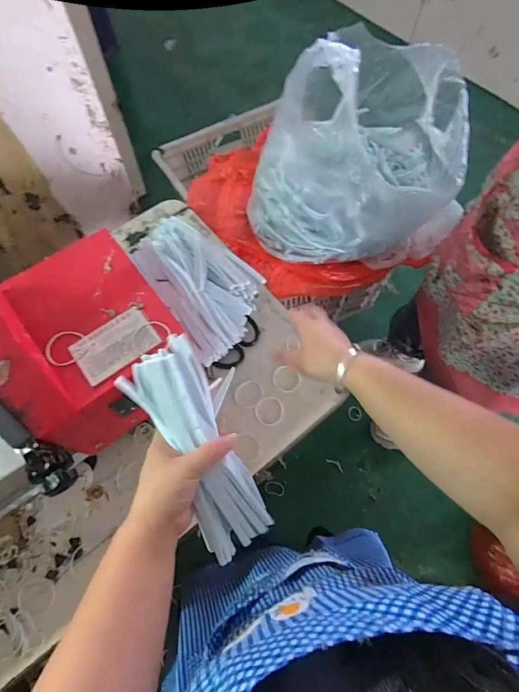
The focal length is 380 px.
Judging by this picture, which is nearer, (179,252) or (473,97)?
(179,252)

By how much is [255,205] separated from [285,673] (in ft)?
2.283

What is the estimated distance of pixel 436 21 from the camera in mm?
1705

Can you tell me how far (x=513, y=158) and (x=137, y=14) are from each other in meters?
1.988

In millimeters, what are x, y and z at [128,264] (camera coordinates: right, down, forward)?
(-173, -107, 504)

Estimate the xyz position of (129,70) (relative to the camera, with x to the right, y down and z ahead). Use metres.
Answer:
(-0.648, -1.373, 1.904)

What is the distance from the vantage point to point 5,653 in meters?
0.489

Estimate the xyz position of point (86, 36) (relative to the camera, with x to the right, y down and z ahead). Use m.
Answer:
(-0.473, -0.850, 1.047)

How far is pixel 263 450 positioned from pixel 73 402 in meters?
0.288

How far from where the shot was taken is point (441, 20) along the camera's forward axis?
1.689m

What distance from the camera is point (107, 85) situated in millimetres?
1185

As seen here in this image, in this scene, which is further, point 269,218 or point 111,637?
point 269,218

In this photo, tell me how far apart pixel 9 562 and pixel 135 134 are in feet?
7.056

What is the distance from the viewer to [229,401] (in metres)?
0.629

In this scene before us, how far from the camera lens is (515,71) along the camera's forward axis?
165.3 centimetres

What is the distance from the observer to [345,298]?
0.994 metres

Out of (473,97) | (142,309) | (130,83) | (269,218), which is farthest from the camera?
(130,83)

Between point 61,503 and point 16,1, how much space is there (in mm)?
739

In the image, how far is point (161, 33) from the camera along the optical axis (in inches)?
71.62

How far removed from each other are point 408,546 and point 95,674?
114.9 cm

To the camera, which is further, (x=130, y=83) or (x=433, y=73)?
(x=130, y=83)

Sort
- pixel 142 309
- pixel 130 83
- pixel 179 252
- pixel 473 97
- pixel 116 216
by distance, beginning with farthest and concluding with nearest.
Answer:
pixel 130 83 → pixel 473 97 → pixel 116 216 → pixel 179 252 → pixel 142 309

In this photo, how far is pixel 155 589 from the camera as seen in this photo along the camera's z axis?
0.320 m
